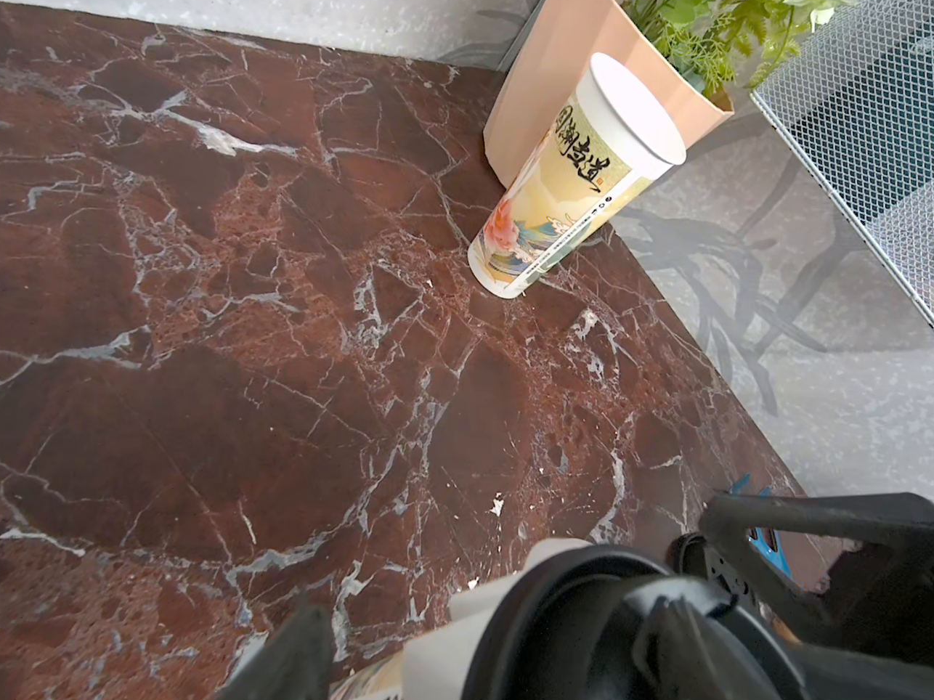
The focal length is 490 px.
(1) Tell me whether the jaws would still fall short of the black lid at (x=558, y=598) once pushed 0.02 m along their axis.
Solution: nope
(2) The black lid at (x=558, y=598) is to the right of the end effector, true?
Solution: yep
